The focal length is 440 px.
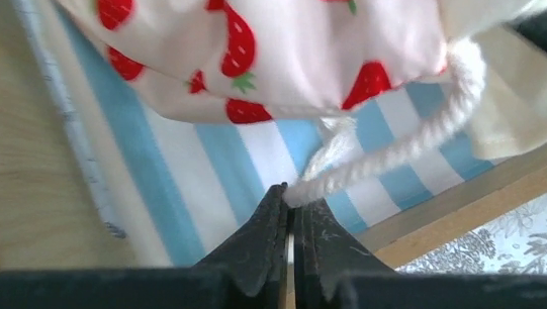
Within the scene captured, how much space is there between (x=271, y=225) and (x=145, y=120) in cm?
13.5

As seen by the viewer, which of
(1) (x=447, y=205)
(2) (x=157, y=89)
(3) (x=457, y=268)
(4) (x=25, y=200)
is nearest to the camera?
(2) (x=157, y=89)

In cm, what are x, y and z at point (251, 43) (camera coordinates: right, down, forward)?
(-0.5, -2.5, 9.8)

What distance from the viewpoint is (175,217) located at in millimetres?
215

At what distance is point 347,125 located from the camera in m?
0.229

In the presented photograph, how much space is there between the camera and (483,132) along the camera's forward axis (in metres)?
0.188

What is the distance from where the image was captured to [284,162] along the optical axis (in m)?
0.228

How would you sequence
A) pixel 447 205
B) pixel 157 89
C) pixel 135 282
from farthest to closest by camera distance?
1. pixel 447 205
2. pixel 157 89
3. pixel 135 282

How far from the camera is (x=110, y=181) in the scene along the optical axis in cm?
20.7

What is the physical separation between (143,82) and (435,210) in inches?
5.72

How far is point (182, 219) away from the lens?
0.217m

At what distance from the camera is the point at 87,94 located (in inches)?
8.18

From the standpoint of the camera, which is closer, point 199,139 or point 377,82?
point 377,82

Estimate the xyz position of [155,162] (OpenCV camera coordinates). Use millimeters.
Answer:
(-57, 4, 216)

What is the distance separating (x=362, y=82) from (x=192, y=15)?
0.182 feet

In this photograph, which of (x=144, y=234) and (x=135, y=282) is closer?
(x=135, y=282)

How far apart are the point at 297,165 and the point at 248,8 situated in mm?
139

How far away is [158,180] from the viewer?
8.48 inches

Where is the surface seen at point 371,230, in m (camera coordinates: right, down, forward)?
(0.050, 0.038, 0.218)

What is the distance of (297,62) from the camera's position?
0.313 ft

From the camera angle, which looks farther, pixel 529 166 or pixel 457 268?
pixel 457 268

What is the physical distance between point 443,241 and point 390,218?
0.104 feet

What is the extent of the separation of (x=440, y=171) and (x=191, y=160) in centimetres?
13.0
